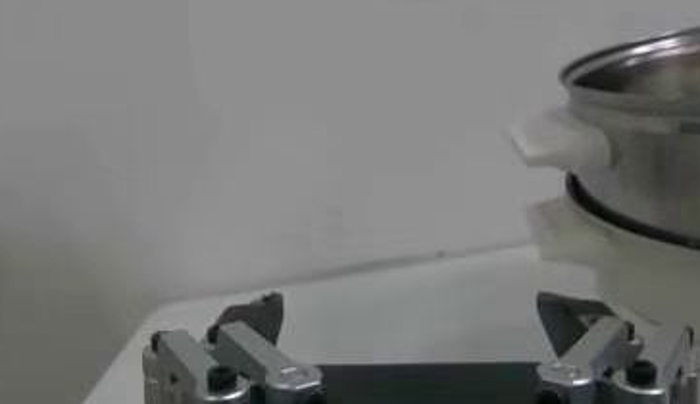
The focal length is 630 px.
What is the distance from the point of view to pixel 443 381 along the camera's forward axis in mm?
171

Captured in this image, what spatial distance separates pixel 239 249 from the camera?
27.96 inches

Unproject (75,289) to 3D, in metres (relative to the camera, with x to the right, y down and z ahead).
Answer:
(-0.310, 0.098, 0.737)

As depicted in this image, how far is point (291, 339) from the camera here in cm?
59.8

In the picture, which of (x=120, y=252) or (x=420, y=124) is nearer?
(x=420, y=124)

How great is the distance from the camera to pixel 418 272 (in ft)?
2.211

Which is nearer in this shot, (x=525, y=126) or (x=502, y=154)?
(x=525, y=126)

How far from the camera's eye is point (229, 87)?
2.145ft

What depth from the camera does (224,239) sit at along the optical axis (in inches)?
27.87

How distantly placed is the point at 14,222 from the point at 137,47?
24.6 cm

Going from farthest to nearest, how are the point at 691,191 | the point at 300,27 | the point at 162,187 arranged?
the point at 162,187 > the point at 300,27 > the point at 691,191

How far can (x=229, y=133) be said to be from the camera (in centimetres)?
66.9

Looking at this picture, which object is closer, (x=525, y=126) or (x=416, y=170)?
(x=525, y=126)

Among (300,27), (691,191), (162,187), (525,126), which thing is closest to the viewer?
(691,191)

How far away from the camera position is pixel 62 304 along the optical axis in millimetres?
745

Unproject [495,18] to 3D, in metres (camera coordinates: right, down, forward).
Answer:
(0.146, -0.184, 0.615)

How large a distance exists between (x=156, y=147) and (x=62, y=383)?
0.321 metres

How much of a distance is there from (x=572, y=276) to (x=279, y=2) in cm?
39.1

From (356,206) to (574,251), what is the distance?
1.181 feet

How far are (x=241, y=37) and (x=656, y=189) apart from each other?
1.505 feet

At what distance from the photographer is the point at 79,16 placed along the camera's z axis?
0.639 metres

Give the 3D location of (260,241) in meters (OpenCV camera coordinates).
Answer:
(-0.097, 0.042, 0.706)

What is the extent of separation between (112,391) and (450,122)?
407 mm
